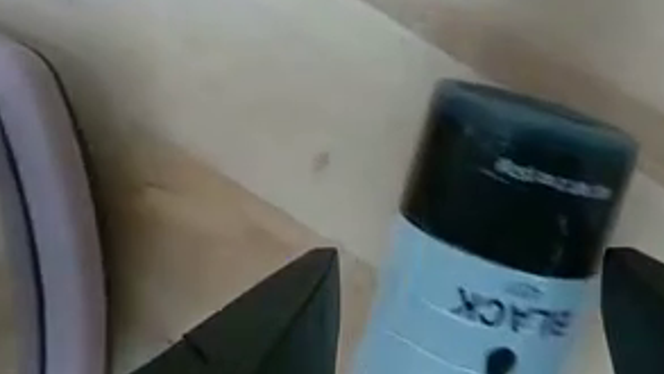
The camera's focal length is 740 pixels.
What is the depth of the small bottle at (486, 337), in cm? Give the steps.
True size ~ 3.1 cm
Edges: (373, 302), (565, 362)
Size in pixels = sqrt((565 - 373)**2 + (362 - 302)**2) = 201 px
Distance = focal length * true size / size in pixels = 740 * 3.1 / 201 = 11.4 cm
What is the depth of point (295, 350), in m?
0.077
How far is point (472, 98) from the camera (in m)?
0.110
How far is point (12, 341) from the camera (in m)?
0.129
